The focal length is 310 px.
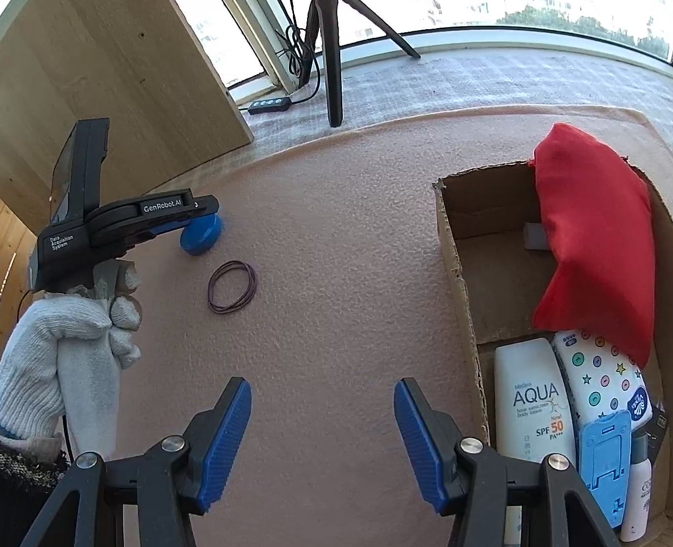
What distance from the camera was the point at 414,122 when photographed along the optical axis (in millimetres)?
292

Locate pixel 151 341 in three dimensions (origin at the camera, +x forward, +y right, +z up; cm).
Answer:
(26.7, -18.5, -6.5)

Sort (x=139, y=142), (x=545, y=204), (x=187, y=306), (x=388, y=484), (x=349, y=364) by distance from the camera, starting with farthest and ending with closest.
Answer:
(x=139, y=142) → (x=187, y=306) → (x=349, y=364) → (x=388, y=484) → (x=545, y=204)

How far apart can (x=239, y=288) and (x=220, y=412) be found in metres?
0.181

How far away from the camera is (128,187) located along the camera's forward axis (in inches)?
15.40

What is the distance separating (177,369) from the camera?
0.241 meters

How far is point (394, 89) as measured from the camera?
0.336 meters

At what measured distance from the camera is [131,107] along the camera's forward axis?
29.3 centimetres

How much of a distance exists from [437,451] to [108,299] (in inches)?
8.81

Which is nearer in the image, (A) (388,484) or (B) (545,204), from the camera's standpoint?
(B) (545,204)

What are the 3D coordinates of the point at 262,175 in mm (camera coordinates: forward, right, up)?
(321, -79, 107)

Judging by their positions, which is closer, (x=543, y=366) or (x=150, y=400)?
(x=543, y=366)

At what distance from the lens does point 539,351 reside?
145mm

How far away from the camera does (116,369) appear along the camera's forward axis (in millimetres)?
174

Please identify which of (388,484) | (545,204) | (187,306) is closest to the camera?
(545,204)

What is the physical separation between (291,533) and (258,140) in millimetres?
407

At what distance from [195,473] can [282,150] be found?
1.062 feet

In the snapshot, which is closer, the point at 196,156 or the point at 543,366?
the point at 543,366

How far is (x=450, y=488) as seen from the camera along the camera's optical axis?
5.9 cm

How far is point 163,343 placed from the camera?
0.260 meters

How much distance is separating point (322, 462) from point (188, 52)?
413mm

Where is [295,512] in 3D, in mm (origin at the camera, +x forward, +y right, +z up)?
(162, -26, -158)

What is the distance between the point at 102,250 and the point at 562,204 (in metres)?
0.264
